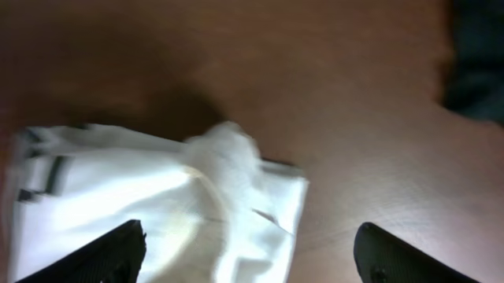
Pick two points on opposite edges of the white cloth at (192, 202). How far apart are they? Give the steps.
Physical span ≈ 20.2 cm
Edge pixels: (19, 202), (302, 202)
Span in pixels = 302 − 19 = 283 px
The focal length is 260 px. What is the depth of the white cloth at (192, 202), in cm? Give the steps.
Distance from the camera = focal length × physical span / span in pixels = 260 × 20.2 / 283 = 18.6 cm
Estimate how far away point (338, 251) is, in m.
0.221
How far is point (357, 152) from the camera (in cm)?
20.8
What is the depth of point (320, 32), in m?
0.192
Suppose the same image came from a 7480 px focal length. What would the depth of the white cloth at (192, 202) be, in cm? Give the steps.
Distance from the camera = focal length × physical span / span in pixels = 7480 × 20.2 / 283 = 533.9 cm
